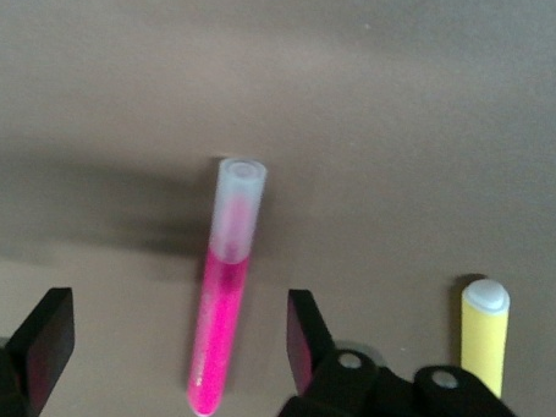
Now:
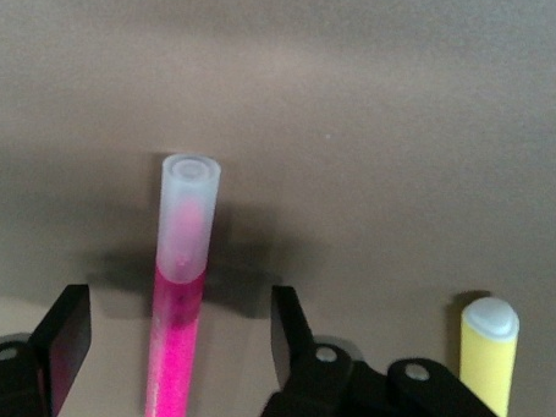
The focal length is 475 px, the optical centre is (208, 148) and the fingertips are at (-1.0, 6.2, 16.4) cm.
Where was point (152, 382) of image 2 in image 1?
[198, 351]
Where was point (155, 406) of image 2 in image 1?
[201, 375]
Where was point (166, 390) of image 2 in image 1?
[211, 360]
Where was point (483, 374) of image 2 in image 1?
[480, 344]
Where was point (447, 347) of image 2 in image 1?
[450, 322]
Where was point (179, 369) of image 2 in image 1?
[222, 339]
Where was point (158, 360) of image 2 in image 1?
[206, 331]
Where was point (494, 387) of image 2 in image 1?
[490, 355]
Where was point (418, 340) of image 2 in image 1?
[424, 317]
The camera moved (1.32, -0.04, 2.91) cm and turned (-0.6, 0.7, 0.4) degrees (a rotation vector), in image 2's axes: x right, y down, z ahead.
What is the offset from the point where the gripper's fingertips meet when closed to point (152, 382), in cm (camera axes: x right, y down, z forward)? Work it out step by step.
Match in image 1: (198, 351)
Lens distortion: small
Without the rotation = (198, 351) rotated by (0.6, -0.7, -0.4) degrees = (194, 345)
Parallax in x = 194 - 152 = 42 px
Pixels from centre = 194 - 208 = -14 px
Depth = (focal length * move right - pixels from centre * move ahead) / parallax = (475 * 1.32 - (-14) * 2.91) / 42 = (627 - (-40.74)) / 42 = 667.74 / 42 = 15.9 cm
Right of the camera = (x - centre x) * depth / focal length = (152 - 208) * 15.9 / 475 = -1.9 cm
Down from the camera = (y - centre y) * depth / focal length = (382 - 148) * 15.9 / 475 = 7.8 cm
Offset = (right, down, depth) - fingertips = (-1.9, 7.8, 15.9) - (-1.0, 6.2, 16.4) = (-0.9, 1.6, -0.5) cm
Is that point where the fingertips would close? maybe
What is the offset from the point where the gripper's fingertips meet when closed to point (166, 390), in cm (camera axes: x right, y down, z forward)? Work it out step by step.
Match in image 1: (211, 360)
Lens distortion: small
Without the rotation = (211, 360) rotated by (0.6, -0.7, -0.4) degrees = (207, 354)
Parallax in x = 207 - 166 = 41 px
Pixels from centre = 207 - 208 = -1 px
Depth = (focal length * move right - pixels from centre * move ahead) / parallax = (475 * 1.32 - (-1) * 2.91) / 41 = (627 - (-2.91)) / 41 = 629.91 / 41 = 15.4 cm
Right of the camera = (x - centre x) * depth / focal length = (166 - 208) * 15.4 / 475 = -1.4 cm
Down from the camera = (y - centre y) * depth / focal length = (390 - 148) * 15.4 / 475 = 7.8 cm
Offset = (right, down, depth) - fingertips = (-1.4, 7.8, 15.4) - (-1.0, 6.2, 16.4) = (-0.4, 1.6, -1.0) cm
Is that point where the fingertips would close? maybe
